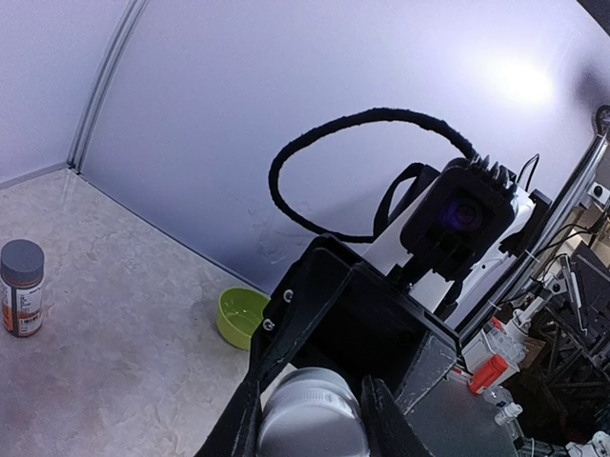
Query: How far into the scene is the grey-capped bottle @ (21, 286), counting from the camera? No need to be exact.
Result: 25 centimeters
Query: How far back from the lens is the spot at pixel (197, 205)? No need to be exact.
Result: 70 centimeters
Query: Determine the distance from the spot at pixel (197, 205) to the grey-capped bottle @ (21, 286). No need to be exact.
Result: 46 centimeters
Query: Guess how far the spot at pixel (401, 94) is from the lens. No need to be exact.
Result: 58 centimeters
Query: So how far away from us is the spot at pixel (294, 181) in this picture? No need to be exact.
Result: 66 centimeters
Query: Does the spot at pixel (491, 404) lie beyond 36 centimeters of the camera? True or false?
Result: True
